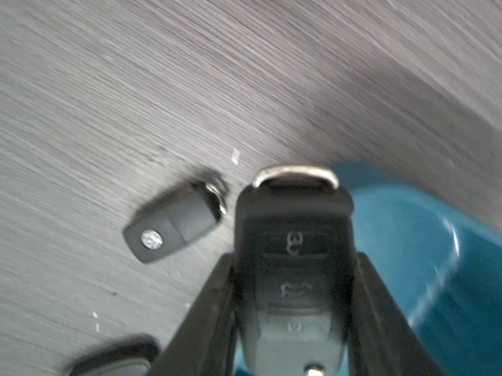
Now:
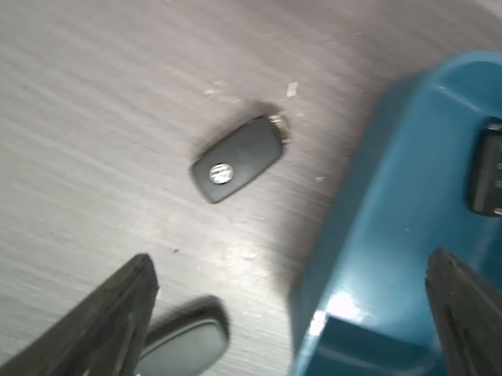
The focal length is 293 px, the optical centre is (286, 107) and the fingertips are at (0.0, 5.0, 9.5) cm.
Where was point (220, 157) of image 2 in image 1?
[153, 225]
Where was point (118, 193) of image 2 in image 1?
[59, 239]
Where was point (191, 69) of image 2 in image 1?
[132, 129]
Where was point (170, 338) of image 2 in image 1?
[104, 370]
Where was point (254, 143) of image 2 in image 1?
[188, 213]
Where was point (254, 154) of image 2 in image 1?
[187, 223]
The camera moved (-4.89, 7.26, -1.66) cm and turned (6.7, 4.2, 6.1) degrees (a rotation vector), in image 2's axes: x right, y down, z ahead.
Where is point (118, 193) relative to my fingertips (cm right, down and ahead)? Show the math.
In image 1: (59, 239)
Lens distortion: small
Without the rotation = (59, 239) rotated by (-6.7, -4.2, -6.1) degrees = (24, 322)
Parallax in y = 322 − 193 = 129 px
Pixels from centre = 322 − 107 = 215 px
Depth = (focal length × move down − pixels from centre × move ahead) / parallax = (293 × 7.26 − 215 × (-1.66)) / 129 = (2127.18 − (-356.9)) / 129 = 2484.08 / 129 = 19.3 cm
Right of the camera ≈ -11.2 cm
Down from the camera ≈ 5.4 cm
Offset = (right, down, depth) − fingertips = (-11.2, 5.4, 19.3) − (0.0, 5.0, 9.5) = (-11.2, 0.4, 9.8) cm
Between the fingers? no
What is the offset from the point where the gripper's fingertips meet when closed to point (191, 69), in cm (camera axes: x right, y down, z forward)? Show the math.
In image 1: (132, 129)
Lens distortion: small
Without the rotation = (132, 129) rotated by (-6.7, -4.2, -6.1) degrees = (105, 184)
Parallax in y = 184 − 69 = 115 px
Pixels from centre = 184 − 107 = 77 px
Depth = (focal length × move down − pixels from centre × move ahead) / parallax = (293 × 7.26 − 77 × (-1.66)) / 115 = (2127.18 − (-127.82)) / 115 = 2255 / 115 = 19.6 cm
Right of the camera ≈ -6.4 cm
Down from the camera ≈ -2.4 cm
Offset = (right, down, depth) − fingertips = (-6.4, -2.4, 19.6) − (0.0, 5.0, 9.5) = (-6.4, -7.4, 10.1) cm
Between the fingers? no
